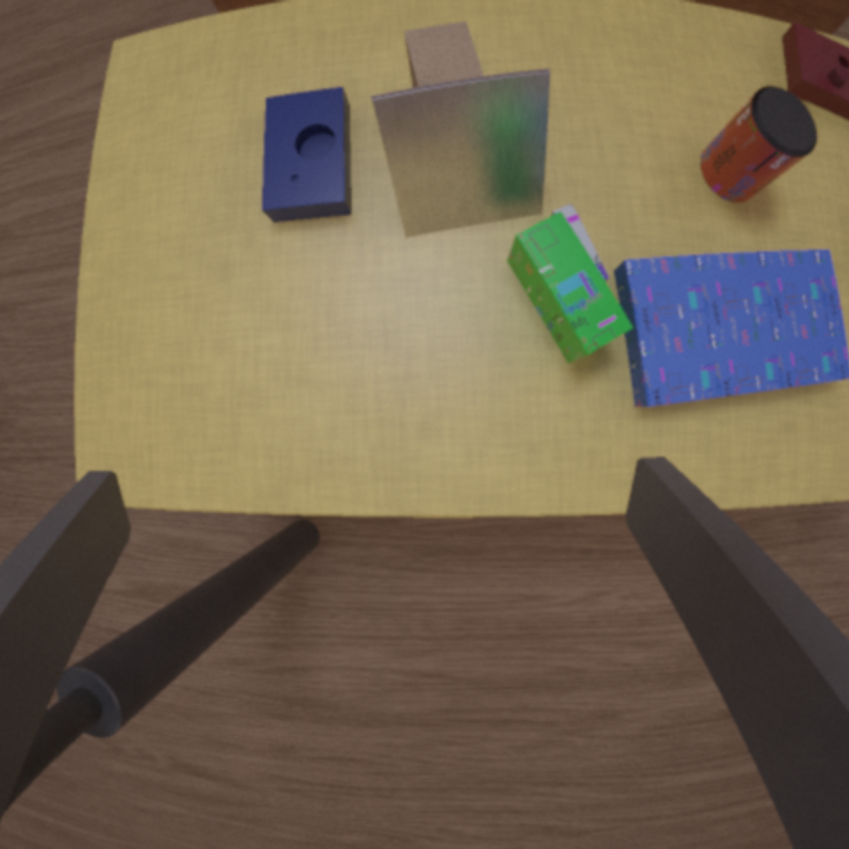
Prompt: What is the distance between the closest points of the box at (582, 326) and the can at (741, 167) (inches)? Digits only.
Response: 6.9

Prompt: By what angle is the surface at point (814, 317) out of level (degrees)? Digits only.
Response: 0

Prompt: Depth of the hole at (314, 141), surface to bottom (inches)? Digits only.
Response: 0.8

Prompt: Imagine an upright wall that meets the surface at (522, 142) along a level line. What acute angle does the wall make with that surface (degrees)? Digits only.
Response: 21

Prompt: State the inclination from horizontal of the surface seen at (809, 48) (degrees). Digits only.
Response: 0

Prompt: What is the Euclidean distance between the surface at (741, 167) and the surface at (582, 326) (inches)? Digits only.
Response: 8.5

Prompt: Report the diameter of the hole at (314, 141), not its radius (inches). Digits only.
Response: 1.5

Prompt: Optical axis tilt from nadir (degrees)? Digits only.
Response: 3

